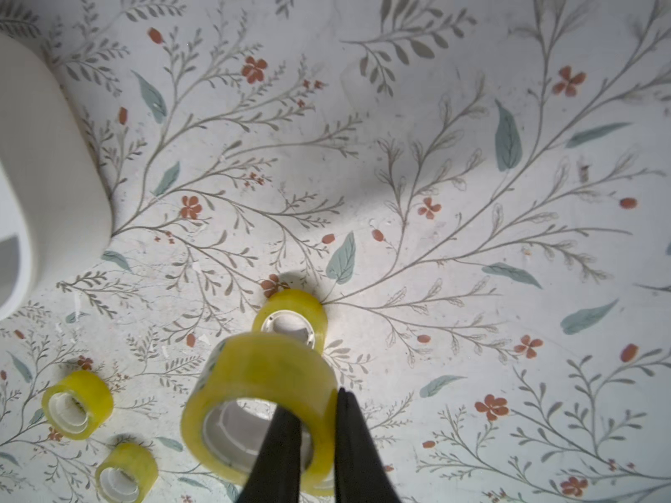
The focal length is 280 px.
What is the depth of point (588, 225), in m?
0.159
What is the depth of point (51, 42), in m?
0.180
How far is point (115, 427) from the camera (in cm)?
24.8
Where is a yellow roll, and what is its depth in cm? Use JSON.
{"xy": [71, 418], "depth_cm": 23.7}
